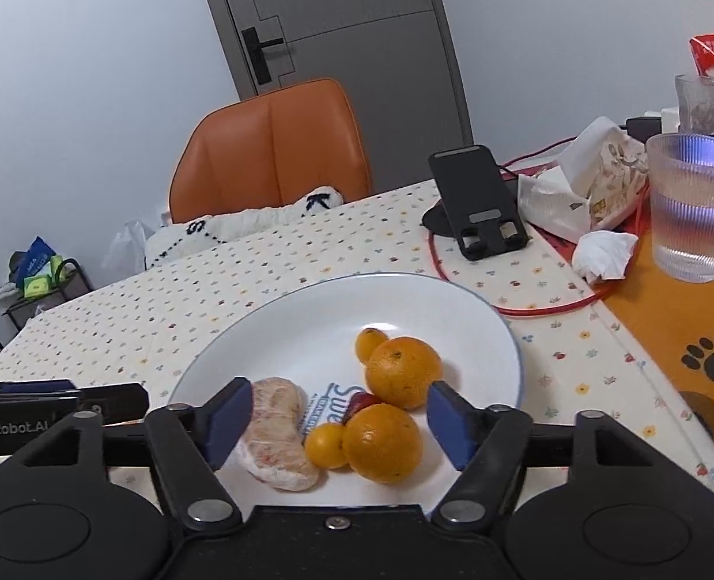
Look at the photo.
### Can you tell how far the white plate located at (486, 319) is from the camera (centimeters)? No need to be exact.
24

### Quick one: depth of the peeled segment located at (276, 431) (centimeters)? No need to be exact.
23

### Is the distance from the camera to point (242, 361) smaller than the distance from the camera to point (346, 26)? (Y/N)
Y

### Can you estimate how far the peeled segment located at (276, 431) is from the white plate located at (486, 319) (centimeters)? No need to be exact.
14

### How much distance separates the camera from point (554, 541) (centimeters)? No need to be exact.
5

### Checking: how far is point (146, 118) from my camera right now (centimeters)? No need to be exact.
150

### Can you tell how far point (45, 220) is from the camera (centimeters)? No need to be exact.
160

